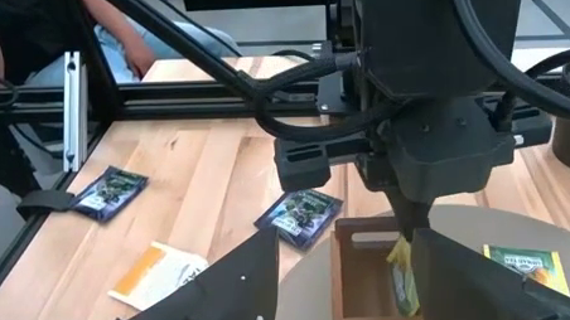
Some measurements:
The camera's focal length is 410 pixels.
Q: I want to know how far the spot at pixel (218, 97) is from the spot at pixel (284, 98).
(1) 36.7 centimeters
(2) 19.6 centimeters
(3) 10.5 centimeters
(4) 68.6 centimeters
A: 3
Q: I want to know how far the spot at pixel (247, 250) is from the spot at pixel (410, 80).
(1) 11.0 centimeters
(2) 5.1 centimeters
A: 1
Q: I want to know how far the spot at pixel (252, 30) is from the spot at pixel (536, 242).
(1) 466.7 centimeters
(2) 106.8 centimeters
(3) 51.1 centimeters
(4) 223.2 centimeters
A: 4
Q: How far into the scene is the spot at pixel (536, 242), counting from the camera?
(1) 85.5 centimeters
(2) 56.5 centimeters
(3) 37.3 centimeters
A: 3
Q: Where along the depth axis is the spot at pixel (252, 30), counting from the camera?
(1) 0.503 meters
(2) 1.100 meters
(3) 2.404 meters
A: 3
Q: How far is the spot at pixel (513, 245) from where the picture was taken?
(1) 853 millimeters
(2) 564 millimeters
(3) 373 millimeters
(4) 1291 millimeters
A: 3
